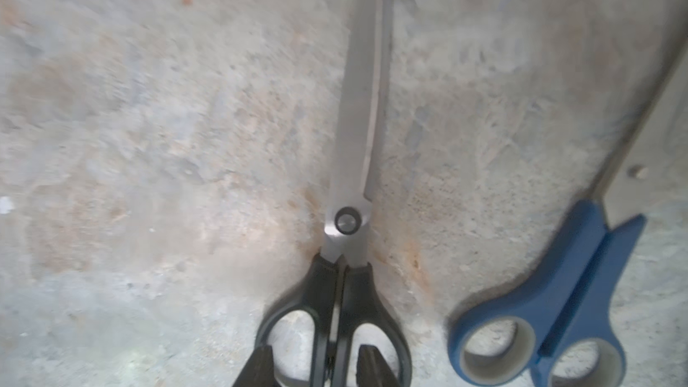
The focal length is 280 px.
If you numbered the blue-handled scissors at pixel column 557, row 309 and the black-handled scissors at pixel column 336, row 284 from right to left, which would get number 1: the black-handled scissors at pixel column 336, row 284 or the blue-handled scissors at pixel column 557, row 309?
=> the blue-handled scissors
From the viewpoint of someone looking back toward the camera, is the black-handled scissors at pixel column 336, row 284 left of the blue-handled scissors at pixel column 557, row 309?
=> no
